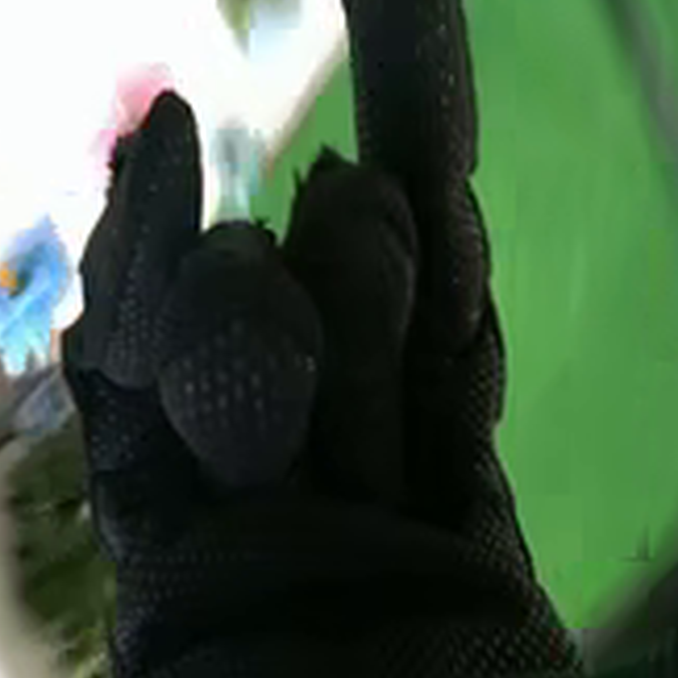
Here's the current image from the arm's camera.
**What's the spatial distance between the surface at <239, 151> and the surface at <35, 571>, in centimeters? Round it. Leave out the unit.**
272

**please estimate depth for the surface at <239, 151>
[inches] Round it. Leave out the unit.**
13

